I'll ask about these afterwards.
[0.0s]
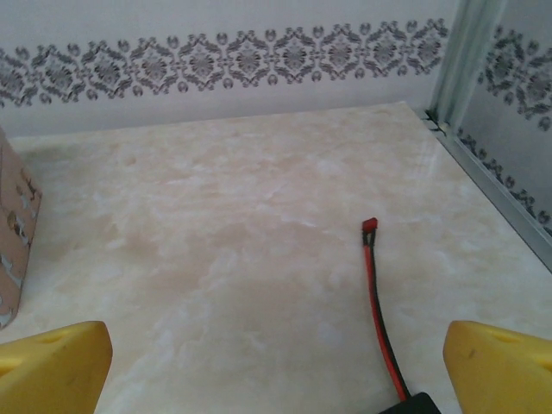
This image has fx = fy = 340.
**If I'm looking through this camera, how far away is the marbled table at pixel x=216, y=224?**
320 mm

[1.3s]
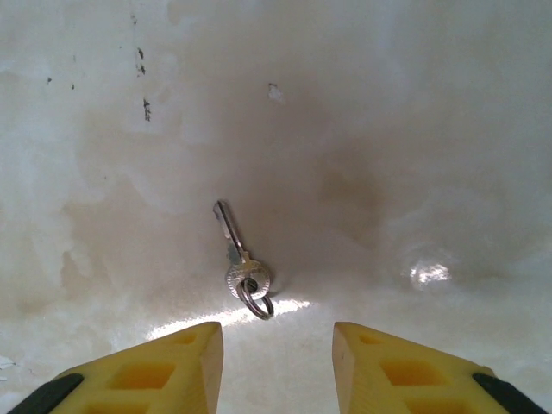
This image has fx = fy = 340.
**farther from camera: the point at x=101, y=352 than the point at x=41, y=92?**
Yes

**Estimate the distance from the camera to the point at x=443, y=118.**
94 mm

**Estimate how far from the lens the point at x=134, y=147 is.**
108 mm

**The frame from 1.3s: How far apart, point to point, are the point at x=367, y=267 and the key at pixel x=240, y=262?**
41 mm

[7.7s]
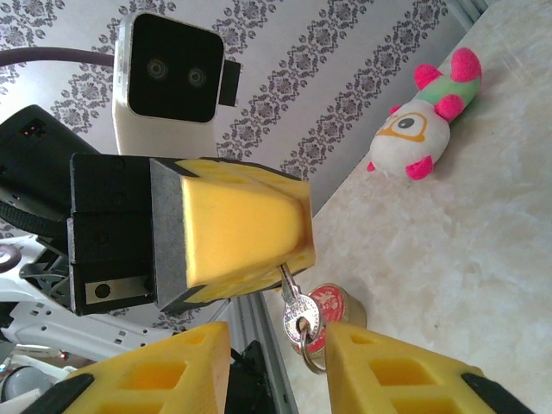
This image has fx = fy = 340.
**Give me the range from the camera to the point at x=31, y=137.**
183 mm

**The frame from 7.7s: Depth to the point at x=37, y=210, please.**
192 mm

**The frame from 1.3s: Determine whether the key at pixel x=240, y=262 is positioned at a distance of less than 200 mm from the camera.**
Yes

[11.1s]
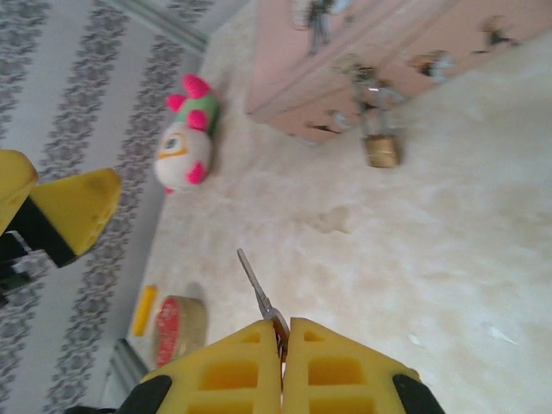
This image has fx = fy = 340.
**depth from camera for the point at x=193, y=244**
563 mm

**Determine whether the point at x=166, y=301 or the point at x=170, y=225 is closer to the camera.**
The point at x=166, y=301

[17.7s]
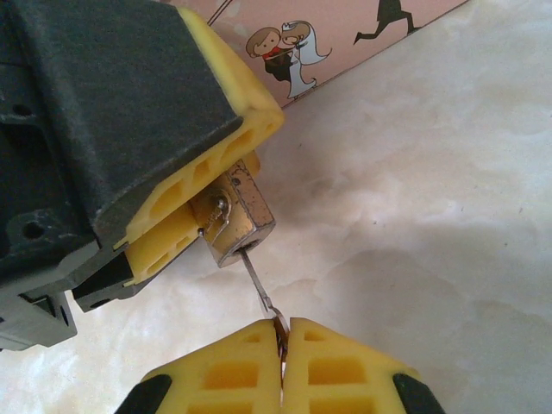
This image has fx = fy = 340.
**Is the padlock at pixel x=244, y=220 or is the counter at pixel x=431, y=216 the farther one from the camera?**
The counter

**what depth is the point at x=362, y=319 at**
114 mm

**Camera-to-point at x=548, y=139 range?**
104 mm

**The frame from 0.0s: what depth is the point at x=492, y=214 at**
318 mm

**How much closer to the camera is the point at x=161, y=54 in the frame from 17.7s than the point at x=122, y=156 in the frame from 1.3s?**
31 mm

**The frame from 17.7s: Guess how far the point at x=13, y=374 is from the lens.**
201 mm

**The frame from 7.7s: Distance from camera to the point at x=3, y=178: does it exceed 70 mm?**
Yes

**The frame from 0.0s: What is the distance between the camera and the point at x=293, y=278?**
274 mm

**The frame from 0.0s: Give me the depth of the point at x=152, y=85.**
442 mm

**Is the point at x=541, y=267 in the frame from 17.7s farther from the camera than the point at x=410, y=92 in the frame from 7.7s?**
No

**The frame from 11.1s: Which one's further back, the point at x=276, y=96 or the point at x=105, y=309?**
The point at x=105, y=309

